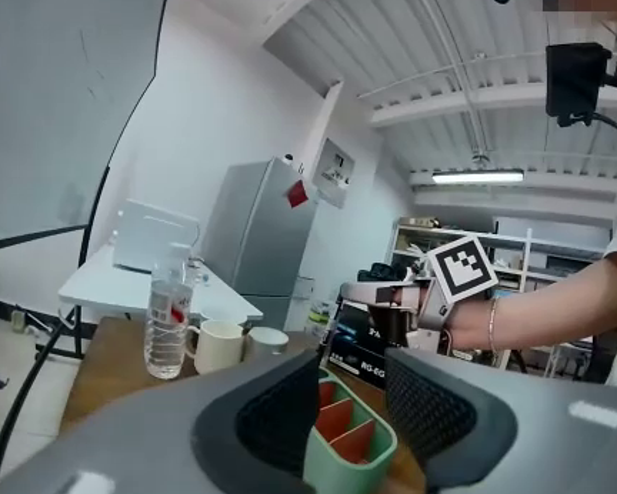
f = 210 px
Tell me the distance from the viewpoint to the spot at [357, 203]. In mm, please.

~2603mm

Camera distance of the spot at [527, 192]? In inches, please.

~88in

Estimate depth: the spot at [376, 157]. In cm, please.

~274cm

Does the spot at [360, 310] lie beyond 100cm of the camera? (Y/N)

N

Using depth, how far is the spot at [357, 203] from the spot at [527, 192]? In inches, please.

~109in

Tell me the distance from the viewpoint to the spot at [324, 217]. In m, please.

~2.28m

